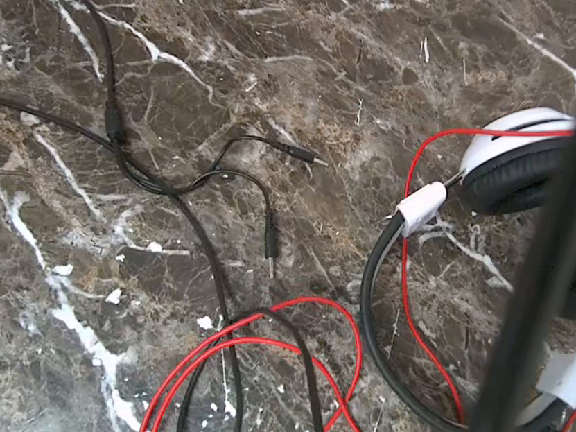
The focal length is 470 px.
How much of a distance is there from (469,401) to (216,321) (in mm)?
187

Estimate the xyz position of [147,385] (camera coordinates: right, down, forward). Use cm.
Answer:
(-8.7, 10.3, 33.2)

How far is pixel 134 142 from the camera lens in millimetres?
390

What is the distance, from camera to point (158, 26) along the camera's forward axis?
1.398ft

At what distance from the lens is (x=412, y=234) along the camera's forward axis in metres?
0.363

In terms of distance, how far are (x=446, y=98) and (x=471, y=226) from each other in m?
0.117

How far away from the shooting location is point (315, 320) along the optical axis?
0.343 m

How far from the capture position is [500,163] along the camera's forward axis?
0.293 m

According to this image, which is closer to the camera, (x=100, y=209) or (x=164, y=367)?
(x=164, y=367)

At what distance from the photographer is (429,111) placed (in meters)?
0.399

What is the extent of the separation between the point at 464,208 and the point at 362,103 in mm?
123

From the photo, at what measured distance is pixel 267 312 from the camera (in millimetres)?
345

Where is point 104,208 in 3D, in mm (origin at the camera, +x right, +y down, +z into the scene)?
(-128, -6, 373)

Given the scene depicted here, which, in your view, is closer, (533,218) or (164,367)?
(164,367)

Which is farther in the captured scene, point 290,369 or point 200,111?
point 200,111

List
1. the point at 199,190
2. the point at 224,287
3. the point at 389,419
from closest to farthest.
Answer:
the point at 389,419 < the point at 224,287 < the point at 199,190

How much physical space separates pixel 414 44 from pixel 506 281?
22.2 cm

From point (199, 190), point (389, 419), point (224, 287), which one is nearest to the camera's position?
point (389, 419)

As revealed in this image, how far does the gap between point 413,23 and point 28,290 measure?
0.372m

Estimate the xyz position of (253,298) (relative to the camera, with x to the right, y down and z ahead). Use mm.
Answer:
(-21, 55, 349)

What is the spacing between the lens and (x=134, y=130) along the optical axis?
393mm

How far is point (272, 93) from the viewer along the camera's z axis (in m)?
0.404

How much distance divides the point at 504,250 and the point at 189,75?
29.5 centimetres
